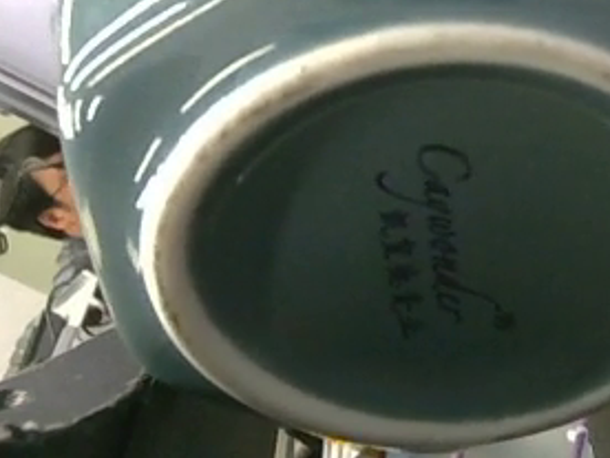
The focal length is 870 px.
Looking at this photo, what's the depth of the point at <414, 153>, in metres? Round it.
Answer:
0.07
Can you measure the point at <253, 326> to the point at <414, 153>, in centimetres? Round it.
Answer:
2
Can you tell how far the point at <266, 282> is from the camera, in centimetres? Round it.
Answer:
8
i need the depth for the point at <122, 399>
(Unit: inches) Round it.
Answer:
3
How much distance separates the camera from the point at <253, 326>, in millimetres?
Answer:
82
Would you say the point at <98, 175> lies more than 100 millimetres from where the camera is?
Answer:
No
